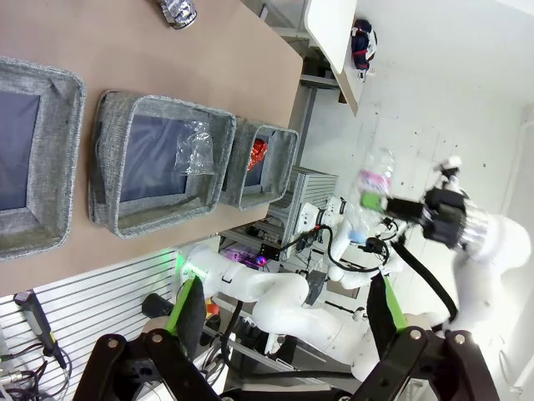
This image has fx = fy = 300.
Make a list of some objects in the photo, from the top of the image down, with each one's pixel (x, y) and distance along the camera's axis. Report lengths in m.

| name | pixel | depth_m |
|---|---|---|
| gray fabric basket | [116, 111] | 0.372 |
| gray fabric basket | [40, 146] | 0.323 |
| red foil package | [259, 149] | 0.816 |
| clear plastic packaging | [193, 156] | 0.636 |
| gray fabric basket | [268, 183] | 0.999 |
| black handheld tool | [27, 300] | 0.443 |

